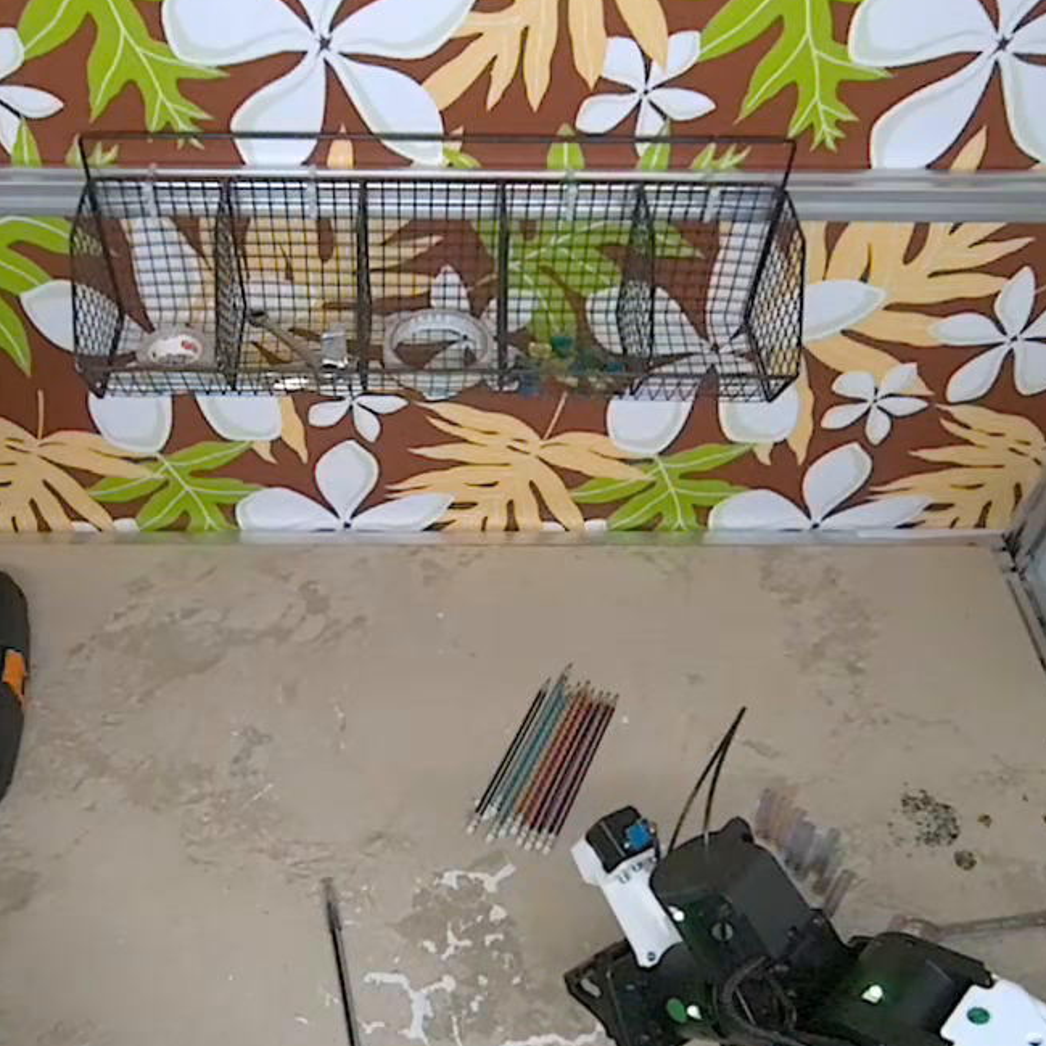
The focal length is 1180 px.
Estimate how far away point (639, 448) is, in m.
1.190
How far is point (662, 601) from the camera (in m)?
1.196
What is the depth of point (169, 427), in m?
1.161
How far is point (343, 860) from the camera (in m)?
0.994
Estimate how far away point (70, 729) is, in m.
1.084
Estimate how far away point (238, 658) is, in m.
1.135
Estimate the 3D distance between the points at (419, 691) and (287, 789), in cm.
15.9
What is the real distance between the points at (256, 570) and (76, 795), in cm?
30.5
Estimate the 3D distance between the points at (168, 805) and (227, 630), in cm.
20.5
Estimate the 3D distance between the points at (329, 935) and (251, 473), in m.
0.496
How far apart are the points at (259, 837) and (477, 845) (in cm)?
18.7
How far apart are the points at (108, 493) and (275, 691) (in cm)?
30.4
